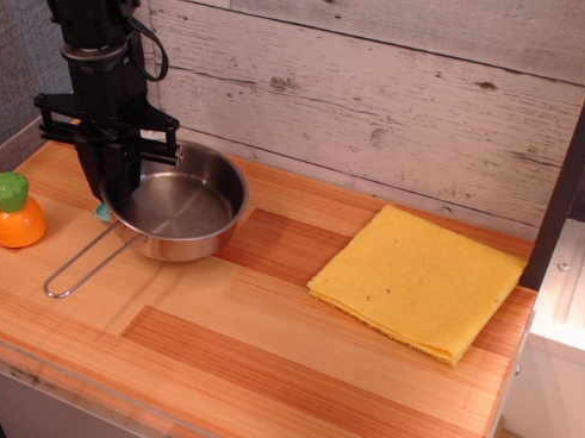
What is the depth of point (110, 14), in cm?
41.3
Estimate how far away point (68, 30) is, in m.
0.415
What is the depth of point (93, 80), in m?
0.434
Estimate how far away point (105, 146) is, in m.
0.474
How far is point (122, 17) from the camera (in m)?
0.417
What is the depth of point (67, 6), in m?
0.406
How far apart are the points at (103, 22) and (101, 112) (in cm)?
5.7
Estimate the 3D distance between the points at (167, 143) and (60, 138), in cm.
7.8
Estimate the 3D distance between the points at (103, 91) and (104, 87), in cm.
0.3
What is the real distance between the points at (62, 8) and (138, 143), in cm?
9.2
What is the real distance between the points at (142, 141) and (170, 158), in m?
0.023
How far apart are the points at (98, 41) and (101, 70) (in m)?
0.017
